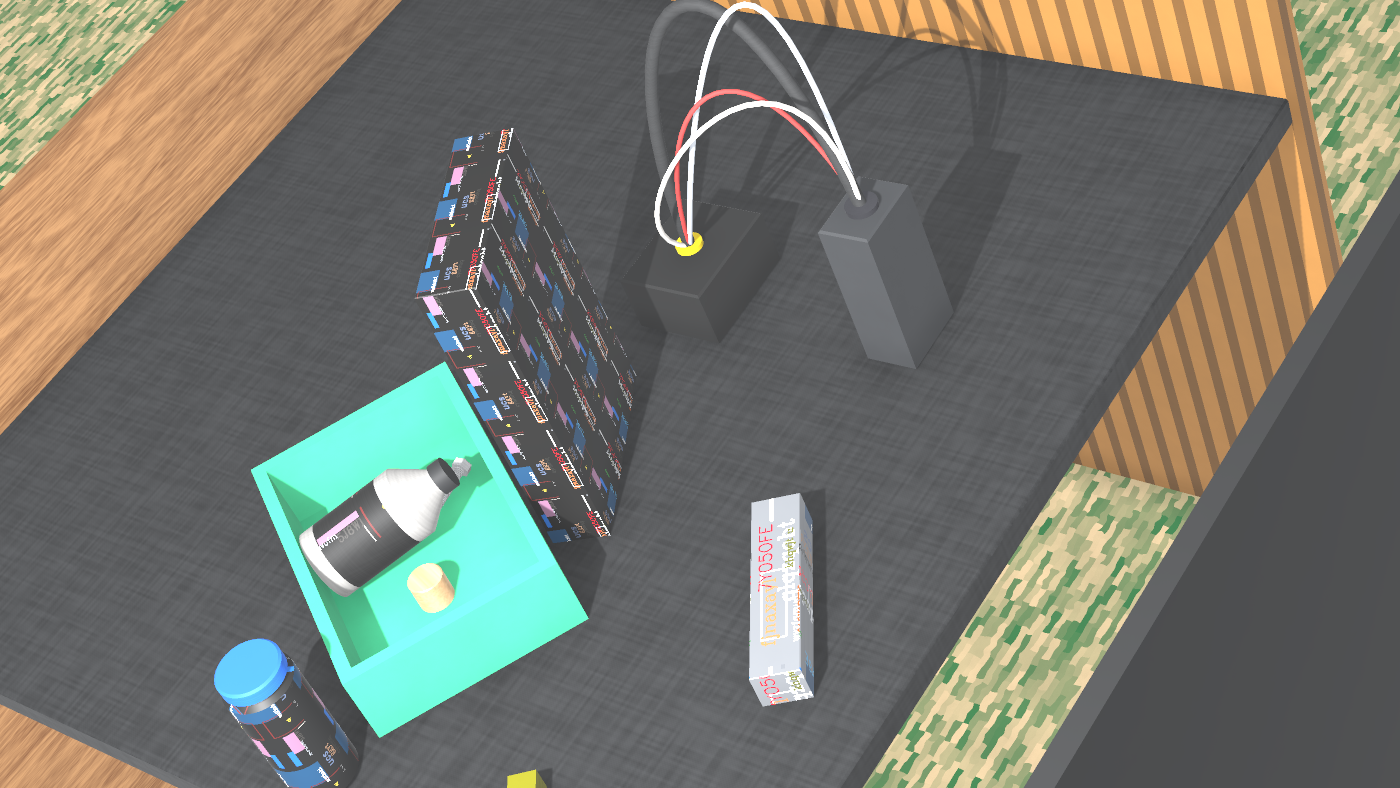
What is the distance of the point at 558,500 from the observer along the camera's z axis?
2112 mm

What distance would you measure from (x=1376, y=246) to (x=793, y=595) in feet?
1.738

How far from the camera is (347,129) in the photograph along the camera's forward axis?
2.690 m

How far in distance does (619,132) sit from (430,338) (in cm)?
30.6

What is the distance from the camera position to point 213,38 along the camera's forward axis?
2625mm

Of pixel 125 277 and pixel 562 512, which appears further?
pixel 125 277

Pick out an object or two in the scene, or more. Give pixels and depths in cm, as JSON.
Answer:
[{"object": "cylinder", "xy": [431, 587], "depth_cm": 212.0}, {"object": "box", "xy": [781, 600], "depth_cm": 197.6}]

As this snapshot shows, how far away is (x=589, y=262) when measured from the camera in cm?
240.2

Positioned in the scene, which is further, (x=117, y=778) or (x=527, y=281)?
(x=117, y=778)

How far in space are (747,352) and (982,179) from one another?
10.94 inches

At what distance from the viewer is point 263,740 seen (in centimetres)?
197.4

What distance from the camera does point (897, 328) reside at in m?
2.123

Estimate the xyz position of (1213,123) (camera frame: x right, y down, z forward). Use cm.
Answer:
(46.6, -24.5, 224.9)

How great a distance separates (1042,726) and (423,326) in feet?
2.624

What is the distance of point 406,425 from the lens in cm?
226.1

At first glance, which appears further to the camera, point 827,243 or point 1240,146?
point 1240,146

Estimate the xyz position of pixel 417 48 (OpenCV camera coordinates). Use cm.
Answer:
(-31.4, -38.4, 275.4)

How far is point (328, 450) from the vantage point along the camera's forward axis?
7.358 feet
